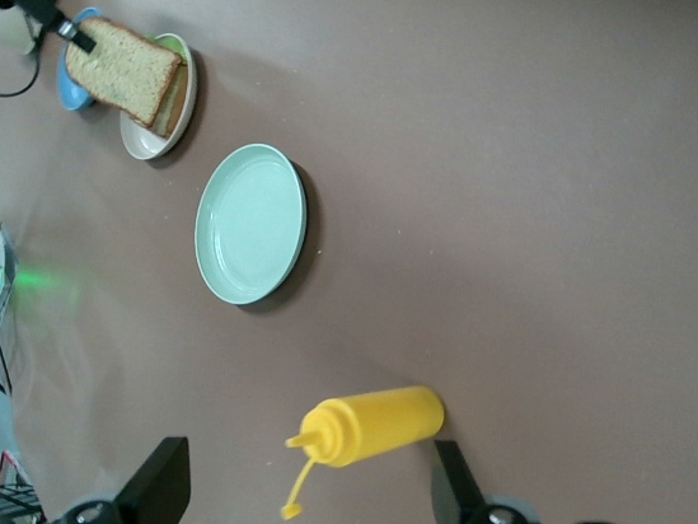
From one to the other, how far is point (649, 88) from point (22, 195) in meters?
1.280

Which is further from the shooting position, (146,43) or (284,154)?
(146,43)

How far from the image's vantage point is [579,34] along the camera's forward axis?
0.410 meters

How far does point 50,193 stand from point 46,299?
0.232 meters

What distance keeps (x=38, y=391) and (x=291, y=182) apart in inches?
31.09

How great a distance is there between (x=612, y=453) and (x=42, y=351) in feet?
3.442

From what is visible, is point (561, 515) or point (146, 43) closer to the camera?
point (561, 515)

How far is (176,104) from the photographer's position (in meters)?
0.750

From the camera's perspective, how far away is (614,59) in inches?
15.40

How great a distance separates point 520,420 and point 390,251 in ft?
0.652

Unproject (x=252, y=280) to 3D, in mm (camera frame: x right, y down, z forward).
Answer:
(-121, 23, 614)

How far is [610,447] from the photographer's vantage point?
0.358 metres

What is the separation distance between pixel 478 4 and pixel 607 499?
44.0 centimetres

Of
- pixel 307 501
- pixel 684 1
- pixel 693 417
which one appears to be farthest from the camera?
pixel 307 501

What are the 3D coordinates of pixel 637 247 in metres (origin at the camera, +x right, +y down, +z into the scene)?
(0.214, -0.011, 0.365)

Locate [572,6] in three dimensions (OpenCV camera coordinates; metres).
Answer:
(0.188, -0.214, 0.417)

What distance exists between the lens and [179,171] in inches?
29.82

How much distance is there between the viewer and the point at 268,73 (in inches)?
25.62

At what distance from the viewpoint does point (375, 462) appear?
18.97 inches

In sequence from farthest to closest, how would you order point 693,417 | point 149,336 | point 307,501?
1. point 149,336
2. point 307,501
3. point 693,417

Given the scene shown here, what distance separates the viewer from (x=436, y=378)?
1.481 feet

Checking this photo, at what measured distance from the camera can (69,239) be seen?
974 mm

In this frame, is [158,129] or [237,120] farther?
[158,129]
